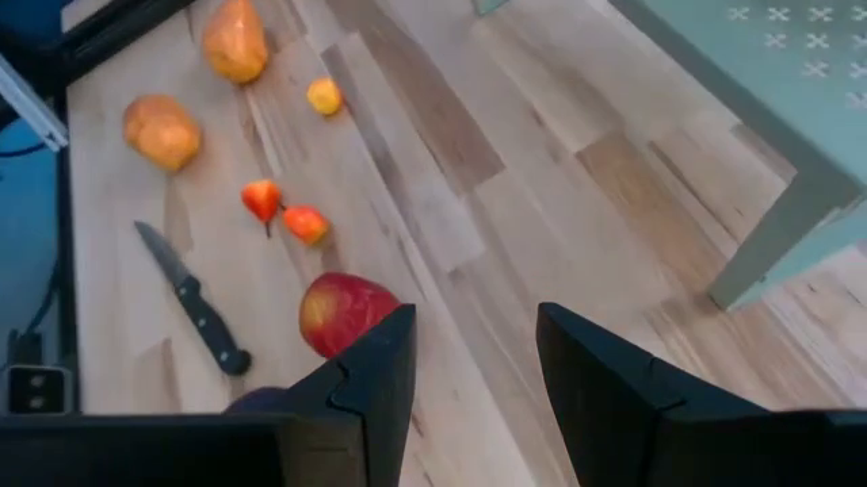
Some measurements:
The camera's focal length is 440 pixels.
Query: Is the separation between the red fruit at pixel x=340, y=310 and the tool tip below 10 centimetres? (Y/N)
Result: N
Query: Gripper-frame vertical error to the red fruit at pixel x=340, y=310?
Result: 7.3 centimetres down
